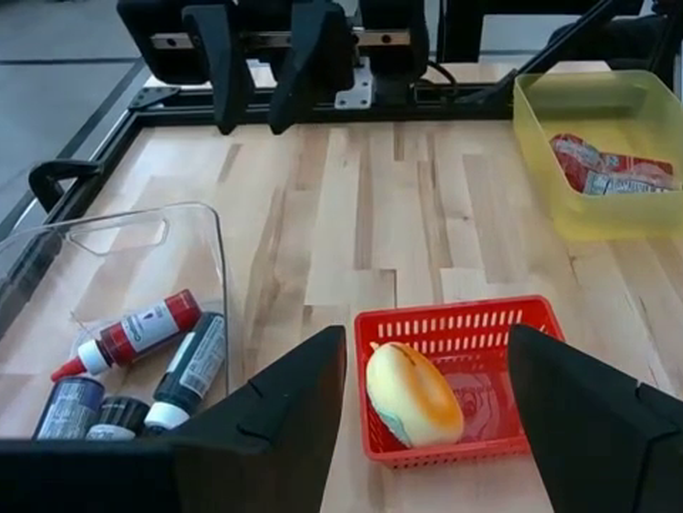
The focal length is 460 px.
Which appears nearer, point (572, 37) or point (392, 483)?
point (392, 483)

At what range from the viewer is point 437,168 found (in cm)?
56.8

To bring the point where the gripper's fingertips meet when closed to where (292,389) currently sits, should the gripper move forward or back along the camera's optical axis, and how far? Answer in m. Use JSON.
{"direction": "back", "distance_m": 0.035}

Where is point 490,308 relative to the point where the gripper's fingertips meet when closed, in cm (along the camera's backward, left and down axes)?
(-24.5, -9.6, 2.1)

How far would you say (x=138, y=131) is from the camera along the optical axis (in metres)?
0.68

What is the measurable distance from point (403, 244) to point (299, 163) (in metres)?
0.20

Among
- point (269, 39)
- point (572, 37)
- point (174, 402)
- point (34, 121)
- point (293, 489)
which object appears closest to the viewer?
point (293, 489)

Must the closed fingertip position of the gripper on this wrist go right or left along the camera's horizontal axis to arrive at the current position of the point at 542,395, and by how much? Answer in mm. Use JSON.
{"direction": "right", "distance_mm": 17}

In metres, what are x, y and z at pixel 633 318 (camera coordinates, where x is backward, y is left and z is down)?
(-0.390, -0.264, 0.056)

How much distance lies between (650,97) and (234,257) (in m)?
0.57

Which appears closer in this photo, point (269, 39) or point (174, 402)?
point (269, 39)

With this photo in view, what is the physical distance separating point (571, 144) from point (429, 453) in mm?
394

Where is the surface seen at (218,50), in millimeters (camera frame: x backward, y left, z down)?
(-272, 70, -118)

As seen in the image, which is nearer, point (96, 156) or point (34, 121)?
point (96, 156)

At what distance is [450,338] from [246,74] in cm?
24.5

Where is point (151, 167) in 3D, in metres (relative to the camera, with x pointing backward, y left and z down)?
(-0.617, 0.242, -0.114)

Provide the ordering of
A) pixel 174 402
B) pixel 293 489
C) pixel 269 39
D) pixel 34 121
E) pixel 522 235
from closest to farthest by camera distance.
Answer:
pixel 293 489, pixel 269 39, pixel 174 402, pixel 522 235, pixel 34 121

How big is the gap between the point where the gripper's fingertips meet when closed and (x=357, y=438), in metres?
0.26

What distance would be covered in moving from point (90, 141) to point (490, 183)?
94.24 inches

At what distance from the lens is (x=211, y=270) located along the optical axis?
48.2cm

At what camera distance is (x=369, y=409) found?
0.31 m

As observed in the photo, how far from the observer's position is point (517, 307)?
351 millimetres

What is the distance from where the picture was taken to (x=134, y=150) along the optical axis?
650 mm

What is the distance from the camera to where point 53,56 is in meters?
3.15

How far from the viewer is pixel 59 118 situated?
2.59 m

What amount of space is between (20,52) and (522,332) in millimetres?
4031

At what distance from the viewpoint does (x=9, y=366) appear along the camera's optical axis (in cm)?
42.3
